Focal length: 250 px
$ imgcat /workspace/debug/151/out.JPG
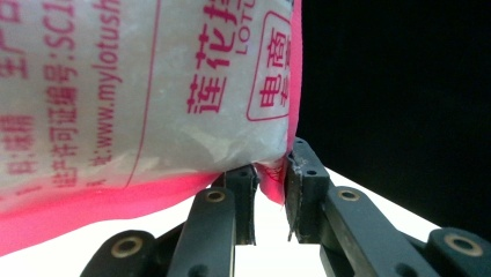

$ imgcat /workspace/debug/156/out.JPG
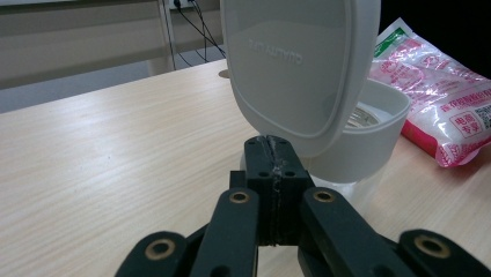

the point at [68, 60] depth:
57.2 in
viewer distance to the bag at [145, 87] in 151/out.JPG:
2.2 in
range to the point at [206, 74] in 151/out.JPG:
2.4 in
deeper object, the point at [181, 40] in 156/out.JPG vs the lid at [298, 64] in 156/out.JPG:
the point at [181, 40] in 156/out.JPG
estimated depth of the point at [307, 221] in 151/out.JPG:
3.1 in
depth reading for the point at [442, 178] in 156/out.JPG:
9.5 in
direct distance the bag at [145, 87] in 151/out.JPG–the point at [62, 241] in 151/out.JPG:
6.5 in
